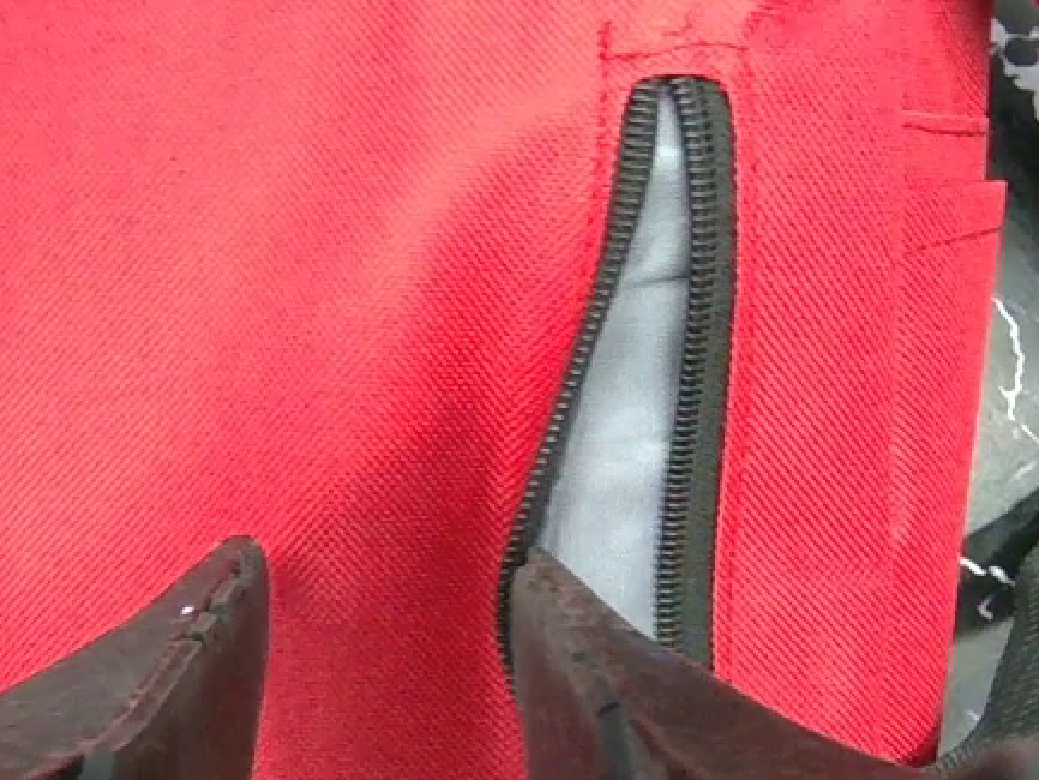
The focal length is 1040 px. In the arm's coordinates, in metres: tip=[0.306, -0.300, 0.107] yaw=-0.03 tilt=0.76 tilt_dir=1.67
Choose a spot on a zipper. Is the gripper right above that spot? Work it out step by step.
Zipper: pixel (685, 558)
Going straight down, the gripper lands at: (394, 547)
Gap right in the image ≈ 0.043 m
Gap up in the image ≈ 0.001 m
Image right, in the arm's axes = (cos(yaw), sin(yaw)) = (cos(-0.03), sin(-0.03)) = (1.000, -0.030)
Image up, in the arm's axes = (-sin(yaw), cos(yaw)) = (0.030, 1.000)
Move = gap right · image right + gap up · image up = 0.043 · (1.000, -0.030) + 0.001 · (0.030, 1.000) = (0.043, 0.000) m
Target = tip + move = (0.306, -0.300) + (0.043, 0.000) = (0.349, -0.300) m
Distance to move = √(0.043² + 0.000²) = 0.043 m
Lined up (within 0.02 m)? 0.043 ≥ 0.02, so no
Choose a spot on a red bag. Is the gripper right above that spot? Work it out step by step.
Red bag: pixel (27, 210)
Going straight down, the gripper lands at: (394, 547)
Gap right in the image ≈ -0.061 m
Gap up in the image ≈ 0.052 m
Image right, in the arm's axes = (cos(yaw), sin(yaw)) = (cos(-0.03), sin(-0.03)) = (1.000, -0.030)
Image up, in the arm's axes = (-sin(yaw), cos(yaw)) = (0.030, 1.000)
Move = gap right · image right + gap up · image up = -0.061 · (1.000, -0.030) + 0.052 · (0.030, 1.000) = (-0.059, 0.054) m
Target = tip + move = (0.306, -0.300) + (-0.059, 0.054) = (0.247, -0.246) m
Distance to move = √((-0.059)² + 0.054²) = 0.080 m
Lined up (within 0.02 m)? 0.080 ≥ 0.02, so no
